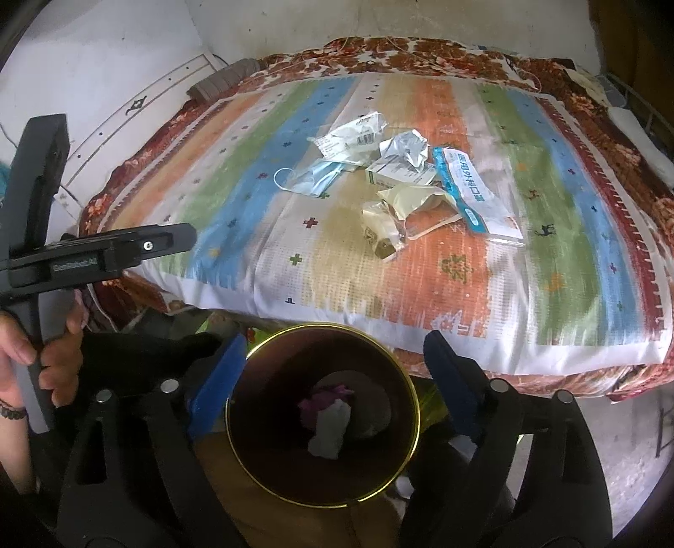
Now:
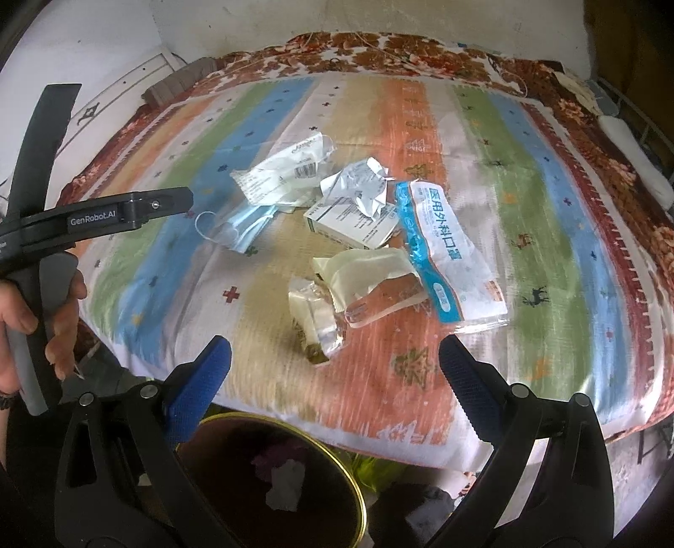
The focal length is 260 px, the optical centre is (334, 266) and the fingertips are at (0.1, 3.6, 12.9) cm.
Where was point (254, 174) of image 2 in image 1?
[328, 138]
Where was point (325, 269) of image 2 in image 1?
[389, 195]
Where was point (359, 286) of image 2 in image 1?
[414, 202]
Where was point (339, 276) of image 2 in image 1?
[400, 196]
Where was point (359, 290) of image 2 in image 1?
[415, 203]
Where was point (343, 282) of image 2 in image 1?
[402, 200]
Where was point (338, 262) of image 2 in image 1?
[398, 188]
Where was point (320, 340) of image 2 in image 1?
[388, 237]
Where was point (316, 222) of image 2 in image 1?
[376, 174]
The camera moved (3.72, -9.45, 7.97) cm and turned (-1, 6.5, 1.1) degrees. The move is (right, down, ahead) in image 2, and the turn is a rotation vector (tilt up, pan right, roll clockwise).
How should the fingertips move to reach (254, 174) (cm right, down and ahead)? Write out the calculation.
Same point in image 1: (328, 138)
Lens distortion: too large to triangulate
Estimated depth ≈ 26.9 cm
Right of the camera ≈ -9.0 cm
Down from the camera ≈ -10.4 cm
From the fingertips = (right, down, depth) - fingertips = (-9.0, -10.4, 26.9) - (0.1, 3.6, 12.9) = (-9.1, -14.0, 14.0) cm
Between the fingers? no
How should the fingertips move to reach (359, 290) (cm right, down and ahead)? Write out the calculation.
Same point in image 1: (415, 203)
Lens distortion: small
With the camera's turn undone = (415, 203) rotated by (1, -6.5, -1.1) degrees = (383, 199)
Shift in y = 199 - 290 = -91 px
Pixels from centre = 199 - 266 = -67 px
Depth = (focal length · move down - pixels from centre · move ahead) / shift = (260 · (-9.45) - (-67) · 7.97) / (-91) = (-2457 - (-533.99)) / (-91) = -1923.01 / (-91) = 21.1 cm
Right of the camera = (x - centre x) · depth / focal length = (359 - 334) · 21.1 / 260 = 2.0 cm
Down from the camera = (y - centre y) · depth / focal length = (290 - 266) · 21.1 / 260 = 1.9 cm
From the fingertips = (right, down, depth) - fingertips = (2.0, 1.9, 21.1) - (0.1, 3.6, 12.9) = (1.9, -1.7, 8.2) cm
Between the fingers? no
